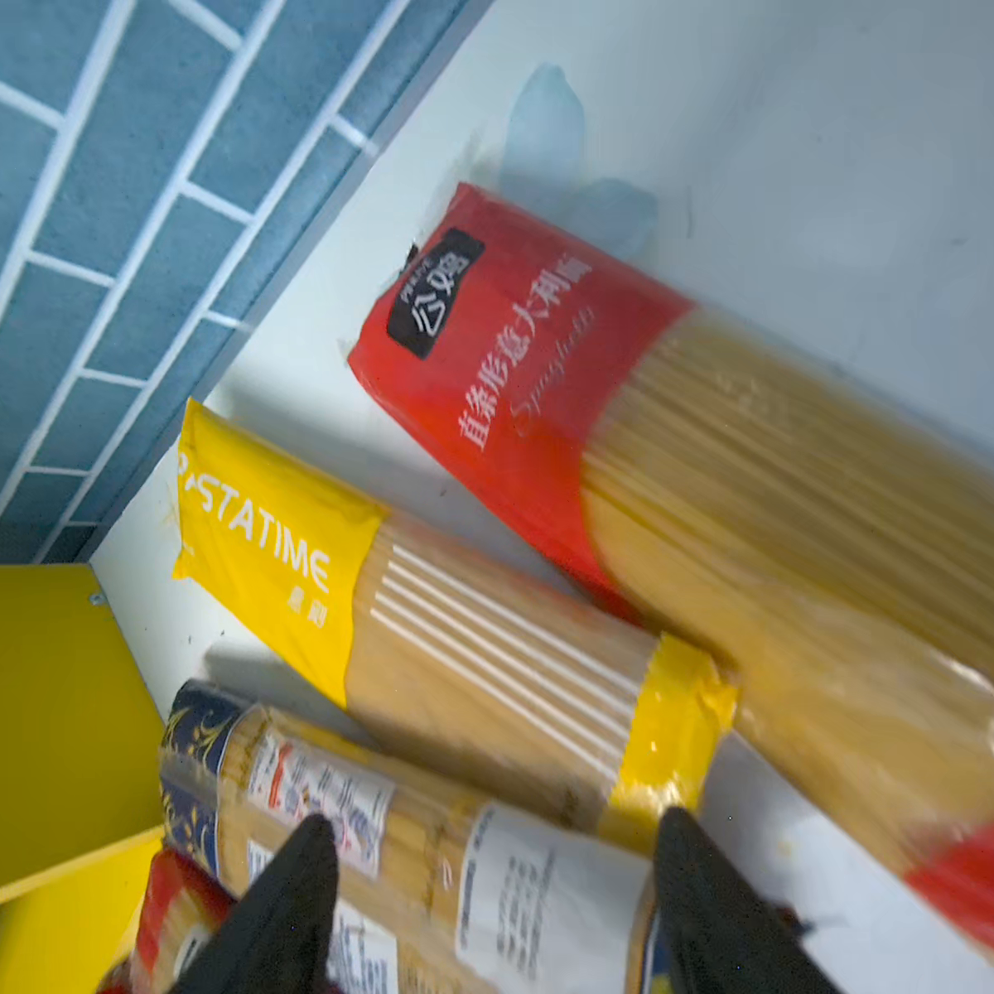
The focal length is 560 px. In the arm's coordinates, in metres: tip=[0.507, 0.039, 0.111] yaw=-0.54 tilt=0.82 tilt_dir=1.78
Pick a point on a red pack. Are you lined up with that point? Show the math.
Red pack: at (797, 516)
Going straight down, the gripper lands at: (624, 747)
Gap right in the picture ≈ 0.043 m
Gap up in the picture ≈ 0.053 m
Picture right, in the arm's axes = (cos(yaw), sin(yaw)) = (cos(-0.54), sin(-0.54)) = (0.858, -0.514)
Picture up, in the arm's axes = (-sin(yaw), cos(yaw)) = (0.514, 0.858)
Move = gap right × picture right + gap up × picture up = 0.043 × (0.858, -0.514) + 0.053 × (0.514, 0.858) = (0.064, 0.023) m
Goal = tip + move = (0.507, 0.039) + (0.064, 0.023) = (0.571, 0.062) m
Distance to move = √(0.064² + 0.023²) = 0.068 m
Lined up (within 0.02 m)? 0.068 ≥ 0.02, so no
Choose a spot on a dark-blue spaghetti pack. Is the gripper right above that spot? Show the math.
Dark-blue spaghetti pack: at (366, 818)
Going straight down, the gripper lands at: (624, 747)
Gap right in the picture ≈ -0.085 m
Gap up in the picture ≈ -0.033 m
Picture right, in the arm's axes = (cos(yaw), sin(yaw)) = (cos(-0.54), sin(-0.54)) = (0.858, -0.514)
Picture up, in the arm's axes = (-sin(yaw), cos(yaw)) = (0.514, 0.858)
Move = gap right × picture right + gap up × picture up = -0.085 × (0.858, -0.514) + (-0.033) × (0.514, 0.858) = (-0.090, 0.015) m
Goal = tip + move = (0.507, 0.039) + (-0.090, 0.015) = (0.417, 0.054) m
Distance to move = √((-0.090)² + 0.015²) = 0.091 m
Lined up (within 0.02 m)? 0.091 ≥ 0.02, so no
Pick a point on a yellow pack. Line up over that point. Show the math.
Yellow pack: at (453, 620)
Going straight down, the gripper lands at: (624, 747)
Gap right in the picture ≈ -0.056 m
Gap up in the picture ≈ 0.028 m
Picture right, in the arm's axes = (cos(yaw), sin(yaw)) = (cos(-0.54), sin(-0.54)) = (0.858, -0.514)
Picture up, in the arm's axes = (-sin(yaw), cos(yaw)) = (0.514, 0.858)
Move = gap right × picture right + gap up × picture up = -0.056 × (0.858, -0.514) + 0.028 × (0.514, 0.858) = (-0.034, 0.053) m
Goal = tip + move = (0.507, 0.039) + (-0.034, 0.053) = (0.473, 0.092) m
Distance to move = √((-0.034)² + 0.053²) = 0.063 m
Lined up before moving (within 0.02 m)? 0.063 ≥ 0.02, so no
